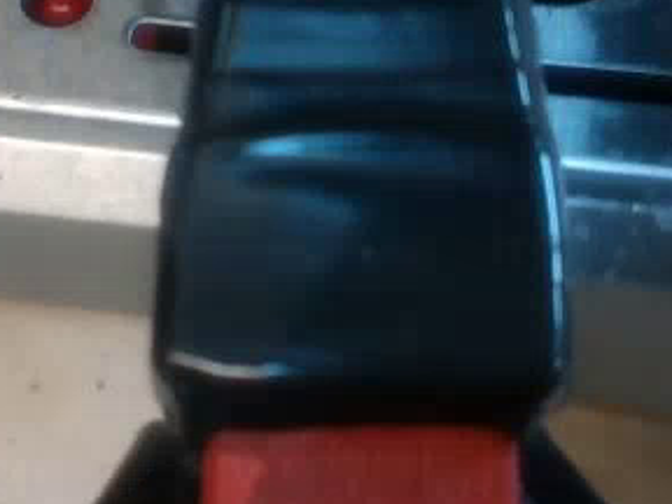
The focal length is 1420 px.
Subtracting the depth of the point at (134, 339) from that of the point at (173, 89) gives -1.7 inches.
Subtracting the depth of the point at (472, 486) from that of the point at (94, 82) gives 4.6 inches.
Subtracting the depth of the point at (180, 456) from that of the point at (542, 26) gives 4.4 inches.
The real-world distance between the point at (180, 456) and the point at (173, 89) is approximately 4.6 inches.
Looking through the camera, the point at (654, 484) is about 9.5 inches away.
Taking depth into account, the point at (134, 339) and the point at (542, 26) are 3.7 inches apart.
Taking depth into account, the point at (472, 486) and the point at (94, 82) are 5.2 inches apart.
